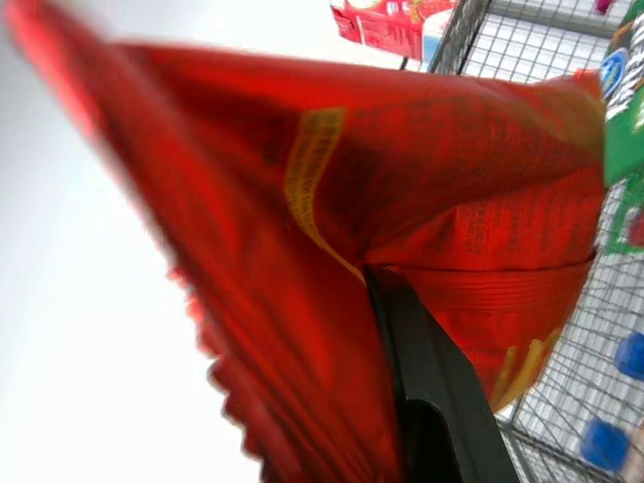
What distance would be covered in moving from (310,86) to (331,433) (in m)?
0.055

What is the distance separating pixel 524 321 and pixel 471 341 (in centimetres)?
1.8

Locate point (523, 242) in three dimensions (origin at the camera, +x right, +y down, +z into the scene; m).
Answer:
(0.054, 0.000, 0.106)

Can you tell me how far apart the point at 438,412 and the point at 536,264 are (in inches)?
2.61

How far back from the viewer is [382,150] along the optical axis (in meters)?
0.073

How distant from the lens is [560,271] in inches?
4.42

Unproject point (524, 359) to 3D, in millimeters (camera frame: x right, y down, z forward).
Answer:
(62, 36, 121)

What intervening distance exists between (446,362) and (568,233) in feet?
0.228

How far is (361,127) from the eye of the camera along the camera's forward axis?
6.9 cm

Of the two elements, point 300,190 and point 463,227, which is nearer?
point 300,190

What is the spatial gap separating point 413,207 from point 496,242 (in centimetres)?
3.0

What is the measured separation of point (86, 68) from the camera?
0.066 m

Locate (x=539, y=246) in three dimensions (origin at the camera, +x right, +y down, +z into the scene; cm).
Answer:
(6.0, 0.1, 10.8)

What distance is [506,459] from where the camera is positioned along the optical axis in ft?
0.210

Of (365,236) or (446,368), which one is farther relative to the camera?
(365,236)

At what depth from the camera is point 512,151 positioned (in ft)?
0.298

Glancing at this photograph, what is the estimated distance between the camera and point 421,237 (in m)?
0.099

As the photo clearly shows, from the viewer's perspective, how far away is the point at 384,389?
64 mm

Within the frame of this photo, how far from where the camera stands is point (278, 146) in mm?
67

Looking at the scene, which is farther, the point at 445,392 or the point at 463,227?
the point at 463,227
